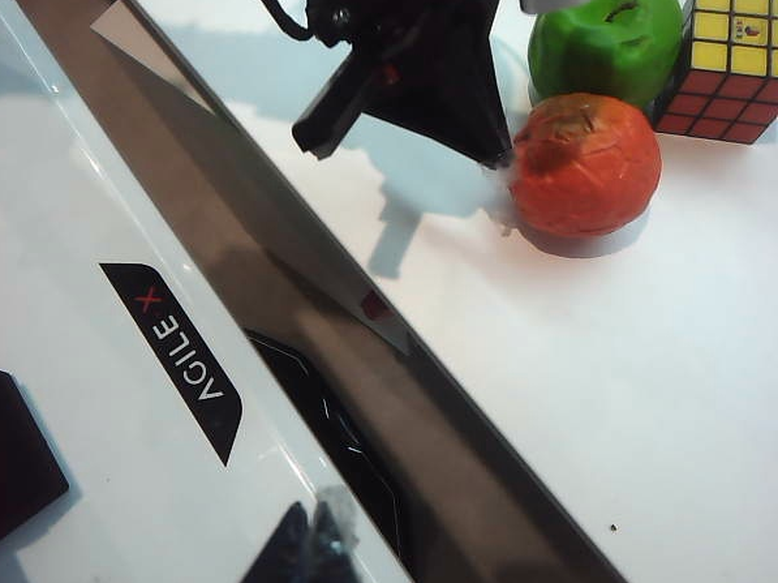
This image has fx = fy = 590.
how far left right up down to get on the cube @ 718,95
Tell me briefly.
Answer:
Just 0.190 metres to the right and 0.001 metres up.
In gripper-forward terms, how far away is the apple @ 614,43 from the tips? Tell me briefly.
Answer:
About 0.258 metres, forward only.
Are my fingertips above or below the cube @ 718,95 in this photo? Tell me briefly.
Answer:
The fingertips appear below the cube @ 718,95 in the photo.
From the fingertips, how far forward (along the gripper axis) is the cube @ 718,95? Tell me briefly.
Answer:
0.264 metres forward.
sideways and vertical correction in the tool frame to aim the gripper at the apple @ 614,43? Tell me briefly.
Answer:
Shift 0.127 metres to the right and 0.027 metres up.
